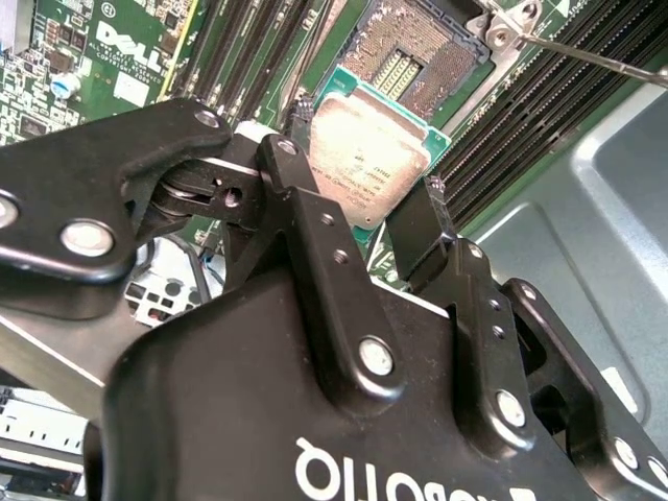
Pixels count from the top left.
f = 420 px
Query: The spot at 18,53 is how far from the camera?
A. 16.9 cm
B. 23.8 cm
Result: A
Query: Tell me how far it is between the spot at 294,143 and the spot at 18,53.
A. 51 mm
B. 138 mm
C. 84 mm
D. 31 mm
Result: B
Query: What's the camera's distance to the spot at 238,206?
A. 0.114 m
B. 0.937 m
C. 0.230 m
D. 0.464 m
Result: A
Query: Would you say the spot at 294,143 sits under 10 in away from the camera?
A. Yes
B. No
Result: A
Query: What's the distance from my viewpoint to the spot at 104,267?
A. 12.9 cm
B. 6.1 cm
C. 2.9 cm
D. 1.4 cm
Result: B
